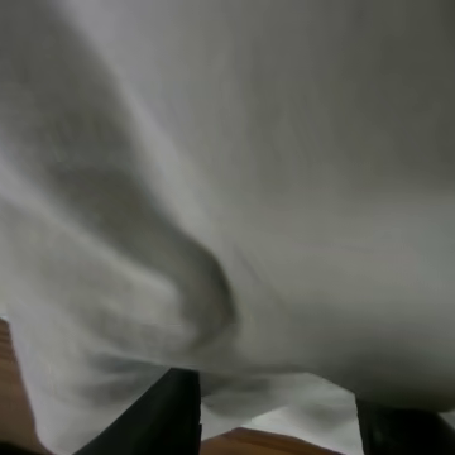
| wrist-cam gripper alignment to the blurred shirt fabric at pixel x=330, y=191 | Right 1 centimeter; up 4 centimeters. |
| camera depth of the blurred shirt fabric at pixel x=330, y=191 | 8 centimeters. |
